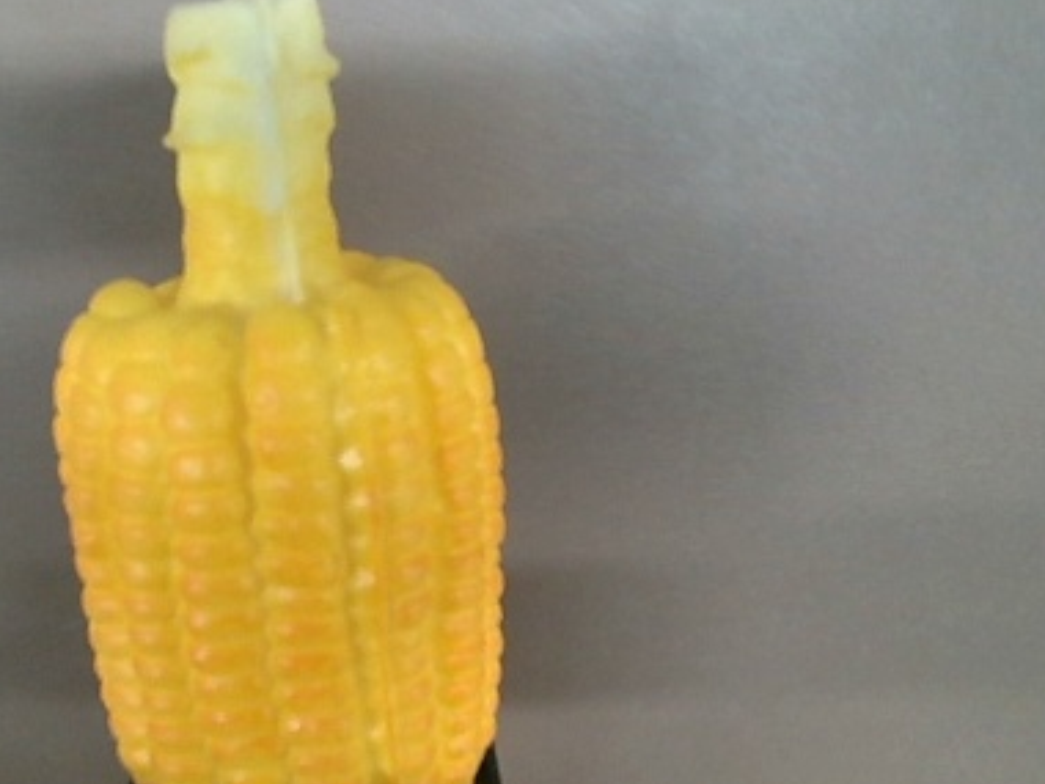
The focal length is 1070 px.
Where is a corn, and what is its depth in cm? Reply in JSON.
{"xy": [284, 551], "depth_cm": 11.1}
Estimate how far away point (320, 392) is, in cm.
11.0
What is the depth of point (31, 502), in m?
0.19
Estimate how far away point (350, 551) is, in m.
0.11
